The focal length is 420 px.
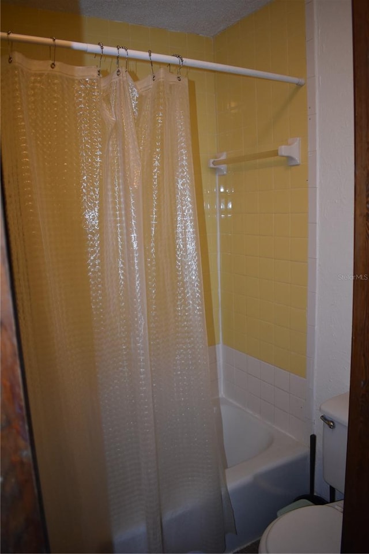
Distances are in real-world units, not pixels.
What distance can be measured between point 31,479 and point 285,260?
177 cm

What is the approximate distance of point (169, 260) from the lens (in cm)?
161

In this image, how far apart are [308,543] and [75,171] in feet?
5.02

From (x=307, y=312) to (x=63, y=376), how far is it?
3.78 feet

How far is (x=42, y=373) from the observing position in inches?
57.0

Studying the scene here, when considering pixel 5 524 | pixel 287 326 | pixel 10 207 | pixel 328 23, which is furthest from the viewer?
pixel 287 326

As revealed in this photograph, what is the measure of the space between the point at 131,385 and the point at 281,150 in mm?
1227

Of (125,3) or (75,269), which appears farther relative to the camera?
(125,3)

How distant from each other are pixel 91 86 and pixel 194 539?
5.93ft

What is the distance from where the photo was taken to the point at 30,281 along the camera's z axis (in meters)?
1.39

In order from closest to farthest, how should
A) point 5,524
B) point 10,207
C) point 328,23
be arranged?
1. point 5,524
2. point 10,207
3. point 328,23

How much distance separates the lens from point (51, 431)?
4.83 feet

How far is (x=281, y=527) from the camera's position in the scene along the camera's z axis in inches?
60.9

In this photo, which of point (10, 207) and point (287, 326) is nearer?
point (10, 207)

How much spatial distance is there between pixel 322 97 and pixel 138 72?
98 cm

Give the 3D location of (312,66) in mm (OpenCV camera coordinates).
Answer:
(555, -917, 1821)

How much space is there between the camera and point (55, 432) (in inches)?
58.1

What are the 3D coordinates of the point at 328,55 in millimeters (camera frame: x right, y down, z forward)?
(603, -926, 1749)

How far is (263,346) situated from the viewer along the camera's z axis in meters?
2.28

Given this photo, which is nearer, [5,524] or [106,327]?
[5,524]

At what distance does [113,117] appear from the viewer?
1446 mm

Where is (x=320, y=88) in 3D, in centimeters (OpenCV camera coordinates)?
(59, -82, 181)

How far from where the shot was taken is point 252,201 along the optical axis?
2.26 metres
